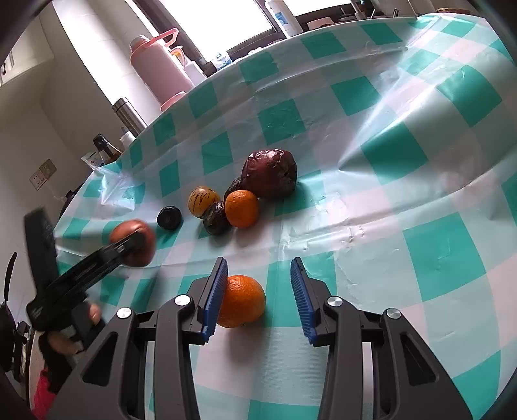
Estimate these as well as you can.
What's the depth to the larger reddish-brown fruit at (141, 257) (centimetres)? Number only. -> 20.5
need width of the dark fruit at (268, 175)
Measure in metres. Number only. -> 0.060
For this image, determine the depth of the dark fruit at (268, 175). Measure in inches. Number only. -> 7.7
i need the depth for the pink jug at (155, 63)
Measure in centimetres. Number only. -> 41.8
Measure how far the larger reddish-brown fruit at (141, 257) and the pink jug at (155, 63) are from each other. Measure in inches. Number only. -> 23.2
